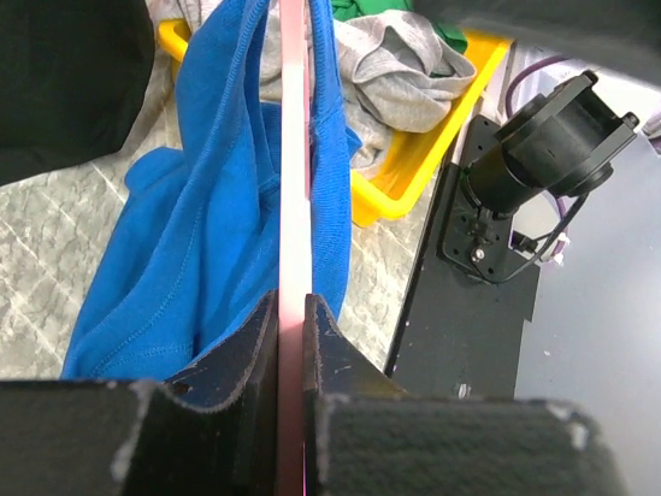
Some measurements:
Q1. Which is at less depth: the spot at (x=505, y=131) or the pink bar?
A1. Comparing the spot at (x=505, y=131) with the pink bar, the nearer to the camera is the pink bar.

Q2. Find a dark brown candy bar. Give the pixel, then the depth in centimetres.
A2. I can't spot any dark brown candy bar.

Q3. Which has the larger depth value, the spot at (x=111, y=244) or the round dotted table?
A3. The camera can't see the round dotted table from here.

